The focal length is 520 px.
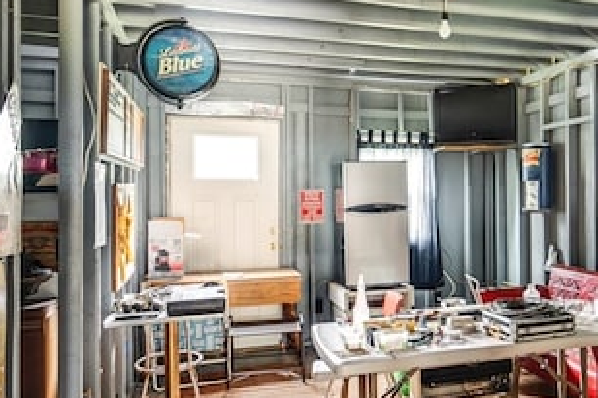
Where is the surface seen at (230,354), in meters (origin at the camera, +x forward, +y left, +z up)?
(4.96, 0.56, -1.40)

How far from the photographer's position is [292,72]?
5717 mm

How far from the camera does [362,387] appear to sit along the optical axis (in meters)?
2.79

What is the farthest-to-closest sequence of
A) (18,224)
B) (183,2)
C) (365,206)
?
(365,206)
(183,2)
(18,224)

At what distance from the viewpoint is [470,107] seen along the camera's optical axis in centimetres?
538

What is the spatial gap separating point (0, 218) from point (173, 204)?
399cm

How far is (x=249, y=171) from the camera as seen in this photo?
585 centimetres

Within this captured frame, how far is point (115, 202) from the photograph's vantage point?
3718mm

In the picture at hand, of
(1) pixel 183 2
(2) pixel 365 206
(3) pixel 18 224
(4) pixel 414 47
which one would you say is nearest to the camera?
(3) pixel 18 224

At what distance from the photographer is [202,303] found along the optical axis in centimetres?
375

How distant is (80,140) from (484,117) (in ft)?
13.1

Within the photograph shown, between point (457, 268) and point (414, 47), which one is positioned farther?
point (457, 268)

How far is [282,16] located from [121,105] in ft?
4.03

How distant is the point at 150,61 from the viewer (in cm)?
354

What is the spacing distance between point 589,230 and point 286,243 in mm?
3162

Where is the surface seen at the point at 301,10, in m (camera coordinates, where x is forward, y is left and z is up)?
(3.71, -0.05, 1.31)

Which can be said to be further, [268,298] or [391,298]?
[268,298]

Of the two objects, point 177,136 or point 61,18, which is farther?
point 177,136

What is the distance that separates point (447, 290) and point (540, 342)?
3.75 metres

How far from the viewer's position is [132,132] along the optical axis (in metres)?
4.30

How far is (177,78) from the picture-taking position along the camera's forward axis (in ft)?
11.6

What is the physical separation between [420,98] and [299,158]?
161 cm

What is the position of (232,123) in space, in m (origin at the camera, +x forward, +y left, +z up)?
(5.80, 0.64, 0.80)
